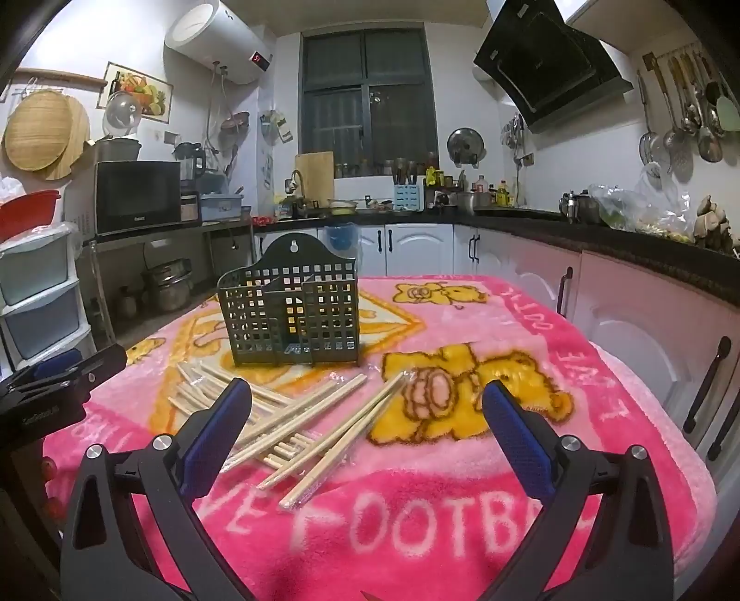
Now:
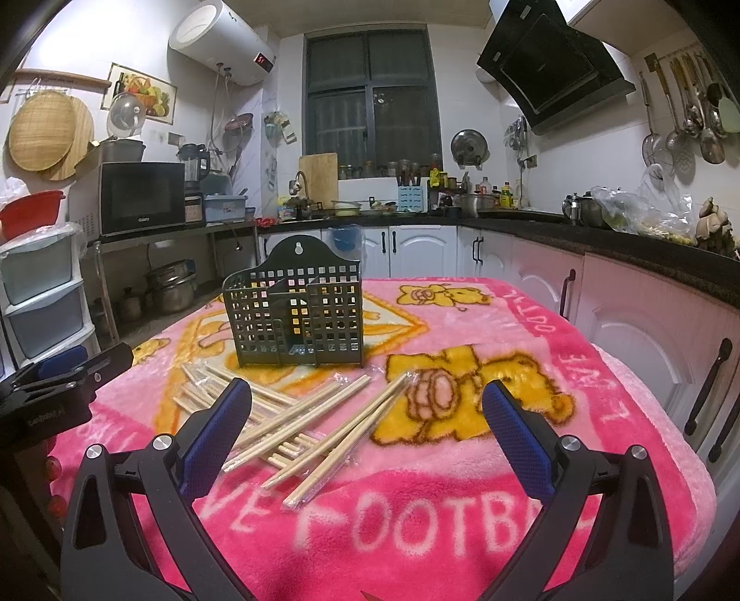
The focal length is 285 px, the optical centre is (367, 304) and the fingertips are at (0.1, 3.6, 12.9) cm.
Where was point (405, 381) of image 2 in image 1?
[402, 380]
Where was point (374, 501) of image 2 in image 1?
[372, 501]
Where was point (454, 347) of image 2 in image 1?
[451, 345]
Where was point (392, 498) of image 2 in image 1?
[390, 498]
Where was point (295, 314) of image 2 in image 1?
[291, 313]
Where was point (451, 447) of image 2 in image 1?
[449, 446]
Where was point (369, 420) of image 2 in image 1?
[366, 420]
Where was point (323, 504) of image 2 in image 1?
[320, 504]
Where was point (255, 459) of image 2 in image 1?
[251, 460]
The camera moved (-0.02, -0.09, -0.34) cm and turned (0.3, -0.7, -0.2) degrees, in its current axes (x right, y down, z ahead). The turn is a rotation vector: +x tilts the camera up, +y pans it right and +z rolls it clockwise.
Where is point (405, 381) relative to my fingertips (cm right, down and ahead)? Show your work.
Match in image 1: (402, 380)
Lens distortion: small
Corrected for the turn = (402, 380) rotated by (-0.3, 0.7, 0.2) degrees = (405, 382)
Shift in y = 382 - 381 = 1 px, too small to triangulate
Estimated depth ≈ 30.9 cm
Right of the camera ≈ 4.3 cm
Down from the camera ≈ 8.7 cm
Offset = (right, down, depth) - fingertips = (4.3, 8.7, 30.9) - (0.1, 3.6, 12.9) = (4.2, 5.1, 18.0) cm
Would the fingertips close on that exact spot? no
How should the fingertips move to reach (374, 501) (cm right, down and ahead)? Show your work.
Match in image 1: (372, 501)
Lens distortion: too large to triangulate
Estimated depth ≈ 15.2 cm
Right of the camera ≈ 0.5 cm
Down from the camera ≈ 12.8 cm
Offset = (right, down, depth) - fingertips = (0.5, 12.8, 15.2) - (0.1, 3.6, 12.9) = (0.4, 9.2, 2.3) cm
Would the fingertips close on that exact spot? no
